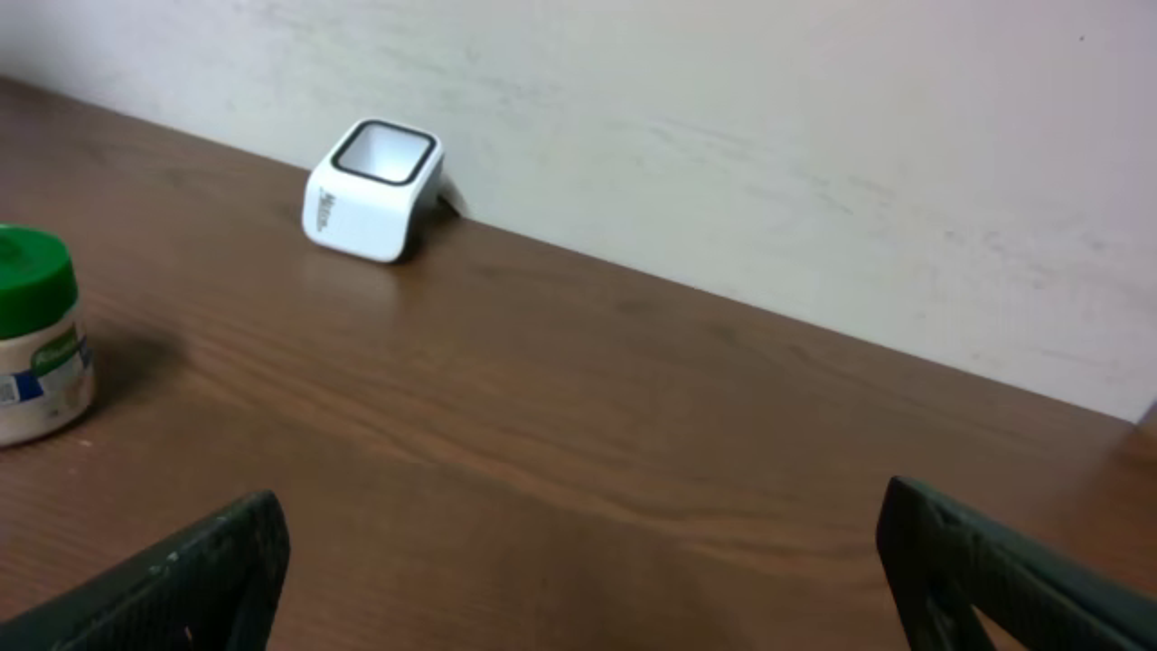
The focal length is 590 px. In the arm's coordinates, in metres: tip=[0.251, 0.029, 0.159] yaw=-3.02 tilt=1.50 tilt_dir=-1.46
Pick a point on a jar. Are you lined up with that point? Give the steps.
Jar: at (46, 358)
Where the gripper would land, going straight down: below the picture
Offset right in the picture ≈ -0.214 m
Offset up in the picture ≈ 0.149 m
Picture right, in the arm's axes = (cos(yaw), sin(yaw)) = (cos(-3.02), sin(-3.02)) = (-0.993, -0.121)
Picture up, in the arm's axes = (-sin(yaw), cos(yaw)) = (0.121, -0.993)
Move = offset right × picture right + offset up × picture up = -0.214 × (-0.993, -0.121) + 0.149 × (0.121, -0.993) = (0.231, -0.122) m
Goal = tip + move = (0.251, 0.029) + (0.231, -0.122) = (0.482, -0.093) m
Length of the move = √(0.231² + (-0.122)²) = 0.261 m
Lined up (within 0.02 m)? 0.261 ≥ 0.02, so no
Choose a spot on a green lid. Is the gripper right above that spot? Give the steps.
Green lid: at (38, 281)
Where the gripper would land, going straight down: below the picture
Offset right in the picture ≈ -0.216 m
Offset up in the picture ≈ 0.155 m
Picture right, in the arm's axes = (cos(yaw), sin(yaw)) = (cos(-3.02), sin(-3.02)) = (-0.993, -0.121)
Picture up, in the arm's axes = (-sin(yaw), cos(yaw)) = (0.121, -0.993)
Move = offset right × picture right + offset up × picture up = -0.216 × (-0.993, -0.121) + 0.155 × (0.121, -0.993) = (0.233, -0.128) m
Goal = tip + move = (0.251, 0.029) + (0.233, -0.128) = (0.484, -0.099) m
Length of the move = √(0.233² + (-0.128)²) = 0.266 m
Lined up (within 0.02 m)? 0.266 ≥ 0.02, so no
